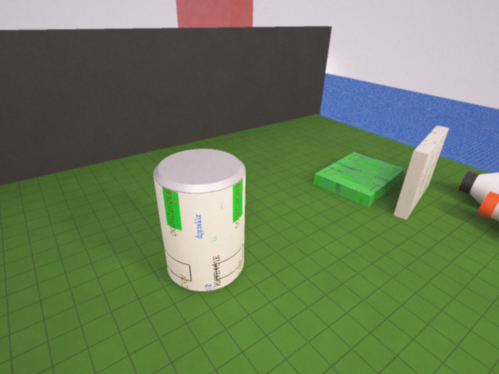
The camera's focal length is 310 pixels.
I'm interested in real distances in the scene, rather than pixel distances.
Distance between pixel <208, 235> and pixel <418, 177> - 25.4cm
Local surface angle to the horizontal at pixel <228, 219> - 90 degrees
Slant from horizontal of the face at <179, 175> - 0 degrees
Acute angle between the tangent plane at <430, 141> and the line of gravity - 90 degrees
